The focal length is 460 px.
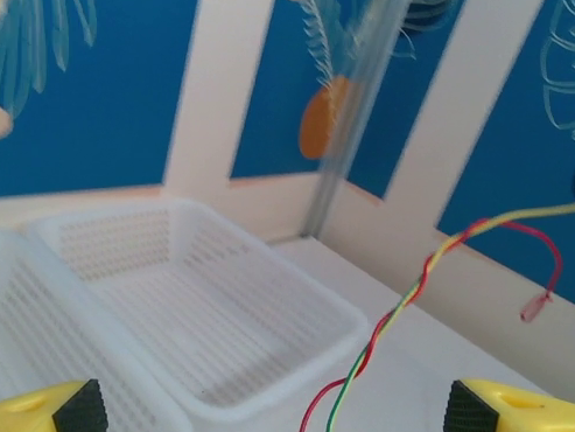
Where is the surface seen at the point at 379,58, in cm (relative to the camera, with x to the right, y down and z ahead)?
(16.7, -28.5, 85.2)

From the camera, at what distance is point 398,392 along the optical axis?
59.3 cm

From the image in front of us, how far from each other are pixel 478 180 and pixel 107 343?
638 mm

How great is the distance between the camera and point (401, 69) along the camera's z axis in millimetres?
844

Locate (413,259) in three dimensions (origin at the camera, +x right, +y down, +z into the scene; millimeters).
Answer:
(234, 82, 865)

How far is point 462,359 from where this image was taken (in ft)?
2.32

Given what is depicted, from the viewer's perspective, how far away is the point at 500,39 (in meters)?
0.73

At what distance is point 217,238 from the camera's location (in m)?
0.66

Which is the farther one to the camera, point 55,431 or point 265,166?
point 265,166

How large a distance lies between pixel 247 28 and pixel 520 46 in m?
0.42

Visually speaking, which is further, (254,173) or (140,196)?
(254,173)

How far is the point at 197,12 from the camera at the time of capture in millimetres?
568

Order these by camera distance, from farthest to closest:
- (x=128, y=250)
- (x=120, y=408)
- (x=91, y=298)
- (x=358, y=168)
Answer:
(x=358, y=168)
(x=128, y=250)
(x=91, y=298)
(x=120, y=408)

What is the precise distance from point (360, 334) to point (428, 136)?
45.0 centimetres

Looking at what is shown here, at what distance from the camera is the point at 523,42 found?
2.344ft

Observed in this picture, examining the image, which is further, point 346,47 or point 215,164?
point 346,47

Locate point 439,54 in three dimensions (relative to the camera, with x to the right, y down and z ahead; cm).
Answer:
(25.7, -27.4, 79.8)

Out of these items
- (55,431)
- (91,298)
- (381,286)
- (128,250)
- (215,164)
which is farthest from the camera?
(381,286)

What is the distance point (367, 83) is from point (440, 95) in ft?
0.45

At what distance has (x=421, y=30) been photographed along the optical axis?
813 millimetres

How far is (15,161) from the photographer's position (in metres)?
0.48

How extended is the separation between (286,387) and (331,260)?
19.60 inches

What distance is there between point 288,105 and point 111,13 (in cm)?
34.4
